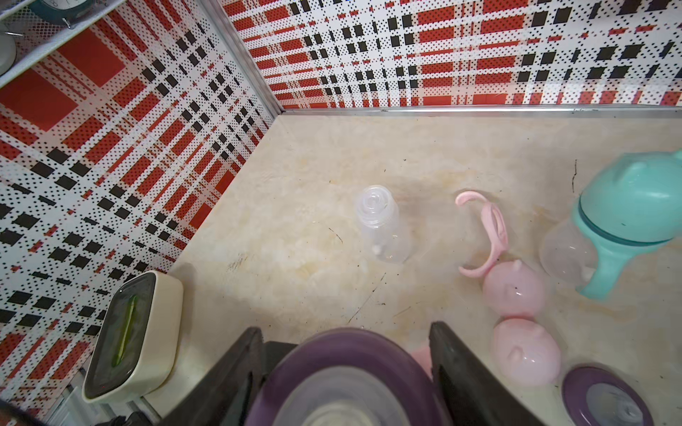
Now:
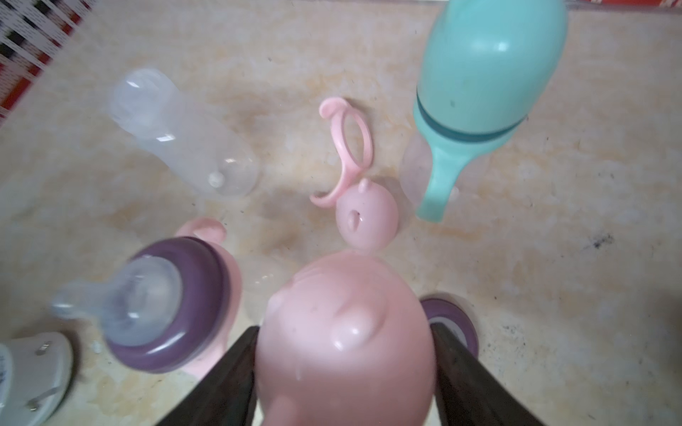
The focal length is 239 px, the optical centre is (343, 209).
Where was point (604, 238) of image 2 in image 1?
out of view
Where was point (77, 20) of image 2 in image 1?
[260, 135]
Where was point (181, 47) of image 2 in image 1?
[335, 150]
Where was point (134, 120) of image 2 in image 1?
[367, 215]
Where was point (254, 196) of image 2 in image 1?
[406, 263]
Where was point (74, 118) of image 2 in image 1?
[265, 198]
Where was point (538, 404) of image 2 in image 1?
out of view
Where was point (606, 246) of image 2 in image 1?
out of view
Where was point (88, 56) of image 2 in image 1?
[271, 157]
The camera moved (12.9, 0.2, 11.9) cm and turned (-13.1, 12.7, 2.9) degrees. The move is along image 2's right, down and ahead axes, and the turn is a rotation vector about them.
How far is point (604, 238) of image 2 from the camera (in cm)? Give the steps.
Same point in image 1: out of view, so can't triangulate
Depth ~ 23.2 cm
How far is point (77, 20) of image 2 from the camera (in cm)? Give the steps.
Same point in image 1: (260, 135)
Lens distortion: small, but non-square pixels can throw off triangulation
Depth ~ 53.4 cm
